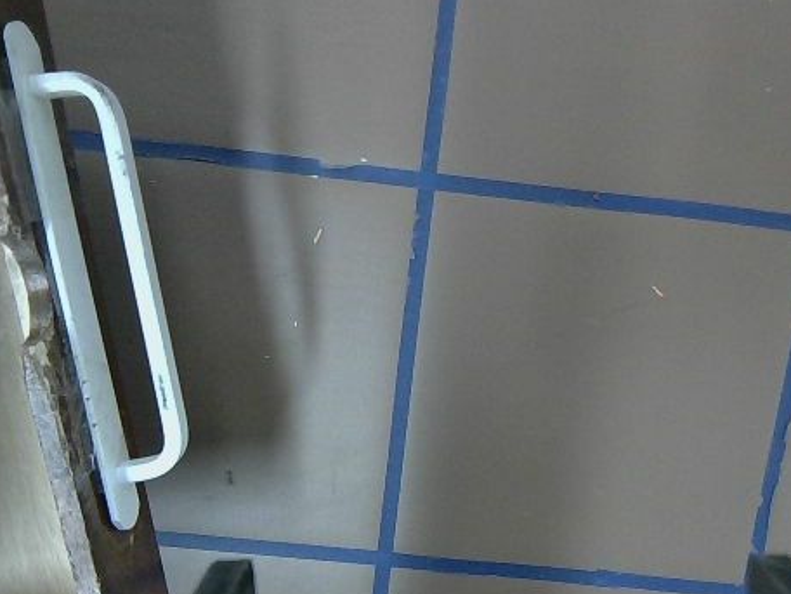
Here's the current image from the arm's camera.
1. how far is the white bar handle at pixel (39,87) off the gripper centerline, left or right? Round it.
left: 17cm
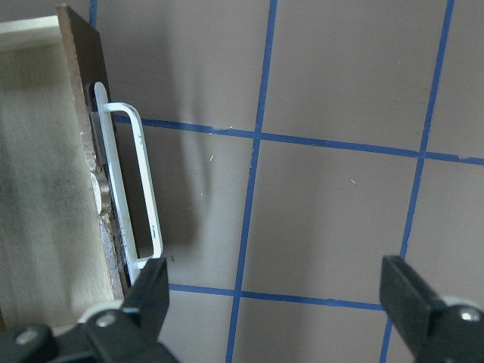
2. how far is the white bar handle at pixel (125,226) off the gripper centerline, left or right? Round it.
left: 14cm
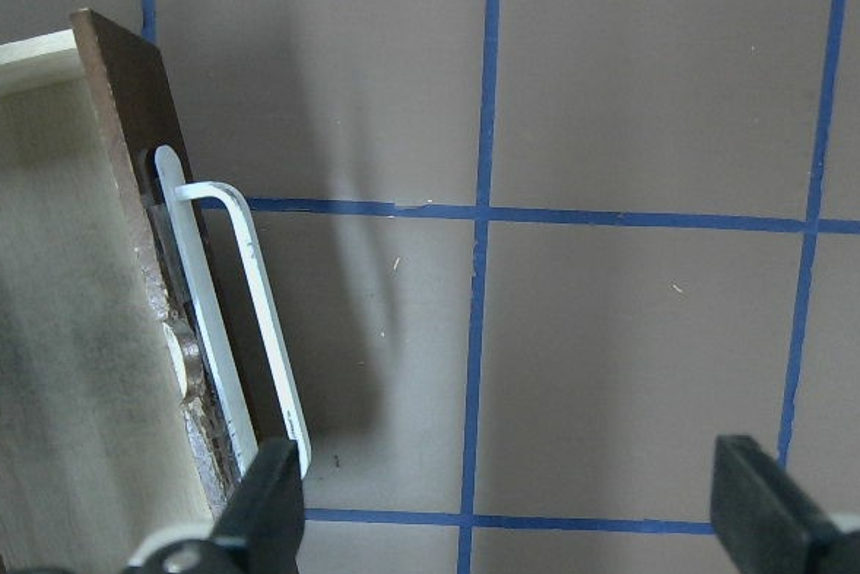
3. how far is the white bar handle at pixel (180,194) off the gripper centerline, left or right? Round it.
left: 15cm
